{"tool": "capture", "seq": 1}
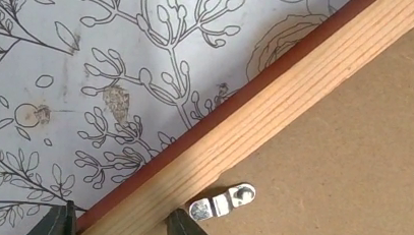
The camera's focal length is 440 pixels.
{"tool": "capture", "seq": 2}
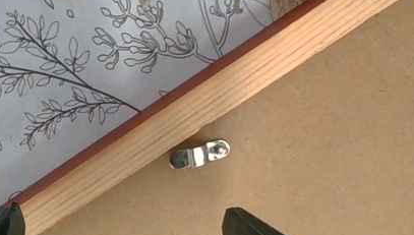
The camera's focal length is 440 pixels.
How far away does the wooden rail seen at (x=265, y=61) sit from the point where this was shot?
15.7 cm
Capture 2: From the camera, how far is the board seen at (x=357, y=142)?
18.6 cm
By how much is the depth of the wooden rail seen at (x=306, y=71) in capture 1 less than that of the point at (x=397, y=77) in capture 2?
4.6 cm
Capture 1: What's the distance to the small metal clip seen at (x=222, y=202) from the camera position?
14.9 cm
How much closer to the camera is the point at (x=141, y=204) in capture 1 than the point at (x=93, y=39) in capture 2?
2.8 cm
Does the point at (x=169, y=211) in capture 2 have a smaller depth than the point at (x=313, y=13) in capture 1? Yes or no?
no
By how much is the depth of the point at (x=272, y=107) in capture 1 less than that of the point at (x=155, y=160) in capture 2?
3.5 cm
